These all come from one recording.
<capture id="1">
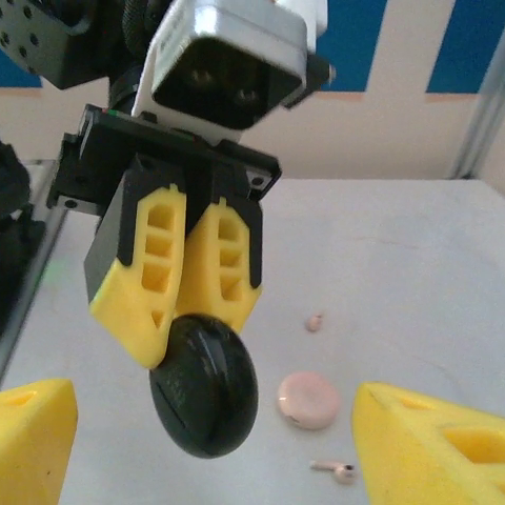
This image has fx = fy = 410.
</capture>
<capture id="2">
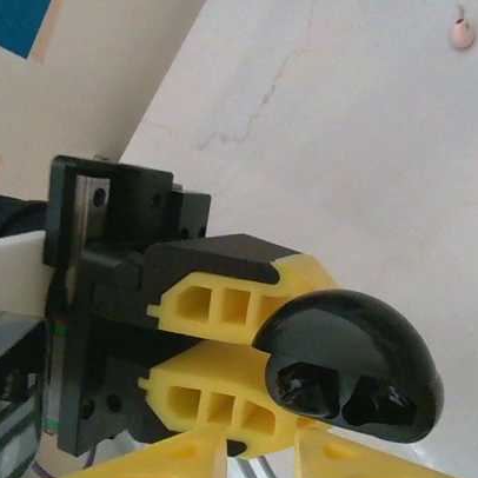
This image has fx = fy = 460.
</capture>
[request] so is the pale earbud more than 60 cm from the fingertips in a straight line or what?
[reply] No
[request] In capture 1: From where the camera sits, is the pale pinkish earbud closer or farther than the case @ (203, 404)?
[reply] Farther
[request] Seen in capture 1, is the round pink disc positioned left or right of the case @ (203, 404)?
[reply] Right
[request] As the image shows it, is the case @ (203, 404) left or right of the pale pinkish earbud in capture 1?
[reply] Left
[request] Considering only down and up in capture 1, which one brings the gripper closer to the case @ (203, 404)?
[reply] Down
